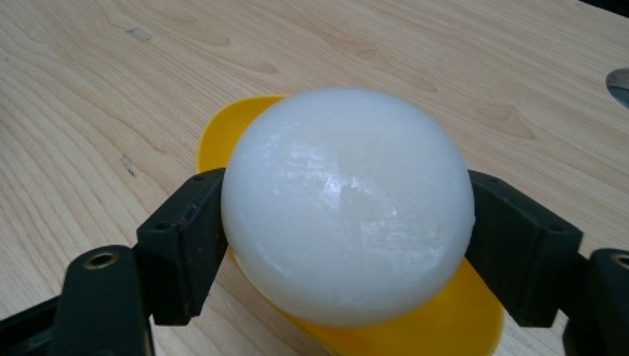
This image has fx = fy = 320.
[request] quick one: does the yellow bowl near (453,327) move right or left to get to the white ball?
[reply] left
[request] Answer up or down. In the frame, which way is the yellow bowl near (453,327) from the white ball?
[reply] down
[request] Does the white ball measure under 3 cm across?
[reply] No
